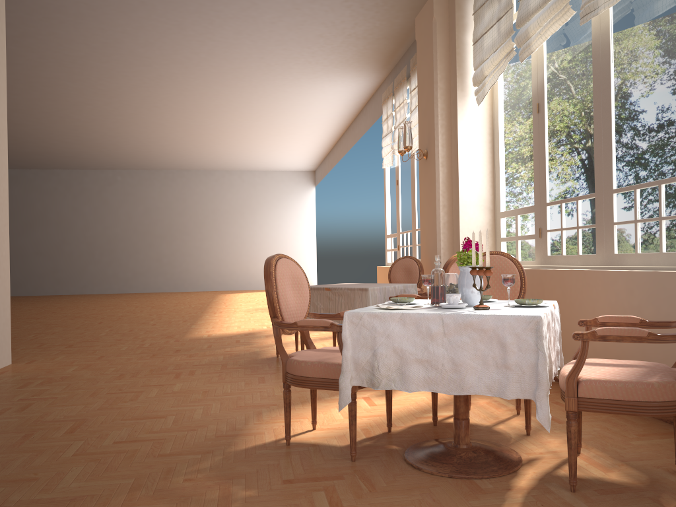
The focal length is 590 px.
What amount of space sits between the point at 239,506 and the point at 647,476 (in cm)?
161

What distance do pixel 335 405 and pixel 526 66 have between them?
3230 millimetres

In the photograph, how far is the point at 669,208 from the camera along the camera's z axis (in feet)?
10.7

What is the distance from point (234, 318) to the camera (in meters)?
9.48

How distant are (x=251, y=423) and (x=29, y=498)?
121 cm

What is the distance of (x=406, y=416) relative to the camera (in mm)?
3307

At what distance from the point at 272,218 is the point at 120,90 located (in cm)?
959

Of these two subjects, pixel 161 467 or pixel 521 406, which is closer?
pixel 161 467

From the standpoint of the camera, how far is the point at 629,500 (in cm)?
212

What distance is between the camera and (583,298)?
3.83 m

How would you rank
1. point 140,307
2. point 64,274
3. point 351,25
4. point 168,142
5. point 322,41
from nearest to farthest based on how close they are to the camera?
point 351,25
point 322,41
point 140,307
point 168,142
point 64,274

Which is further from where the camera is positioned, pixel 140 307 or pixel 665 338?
pixel 140 307

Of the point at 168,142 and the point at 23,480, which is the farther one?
the point at 168,142

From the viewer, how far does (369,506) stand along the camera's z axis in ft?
6.93

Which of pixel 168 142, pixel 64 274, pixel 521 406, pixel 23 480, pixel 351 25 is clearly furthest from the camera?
pixel 64 274

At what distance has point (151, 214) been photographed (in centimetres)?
1909

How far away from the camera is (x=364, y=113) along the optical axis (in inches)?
462

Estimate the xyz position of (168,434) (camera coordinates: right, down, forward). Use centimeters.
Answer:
(-89, 91, 305)

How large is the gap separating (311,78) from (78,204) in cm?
1189

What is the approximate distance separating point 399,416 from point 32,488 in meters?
1.85

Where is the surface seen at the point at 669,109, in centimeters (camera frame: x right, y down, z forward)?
(184, -84, 326)

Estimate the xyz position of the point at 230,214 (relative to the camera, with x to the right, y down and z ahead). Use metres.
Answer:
(-3.57, -1.55, 19.49)

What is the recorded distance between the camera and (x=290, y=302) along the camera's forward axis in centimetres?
293
